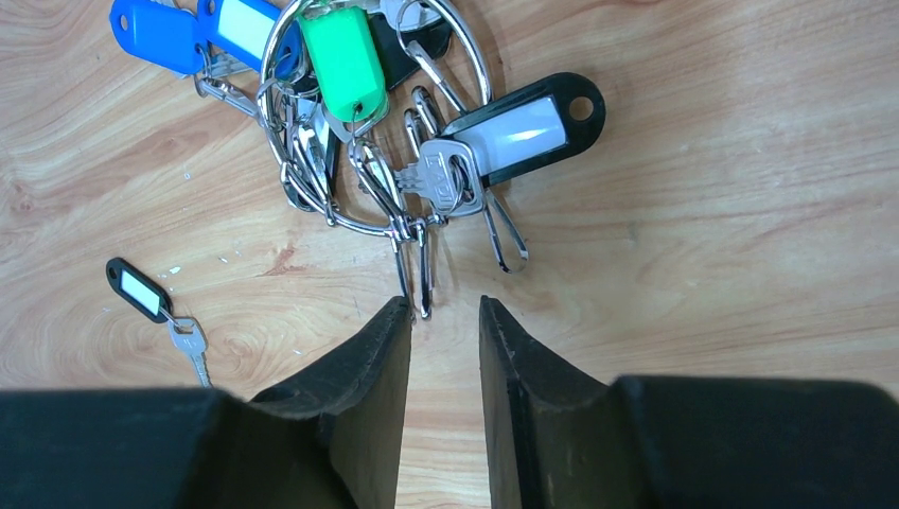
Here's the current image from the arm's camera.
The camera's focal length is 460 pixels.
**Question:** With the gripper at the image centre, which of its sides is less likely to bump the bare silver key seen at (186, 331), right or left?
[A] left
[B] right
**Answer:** B

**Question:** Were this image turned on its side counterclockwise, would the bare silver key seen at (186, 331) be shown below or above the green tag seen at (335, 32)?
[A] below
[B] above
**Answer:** A

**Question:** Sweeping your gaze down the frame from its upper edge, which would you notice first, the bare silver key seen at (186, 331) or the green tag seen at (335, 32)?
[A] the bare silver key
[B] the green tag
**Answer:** B

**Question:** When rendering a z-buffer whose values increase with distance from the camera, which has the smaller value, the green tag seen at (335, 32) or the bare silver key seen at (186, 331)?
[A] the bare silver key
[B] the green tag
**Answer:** B

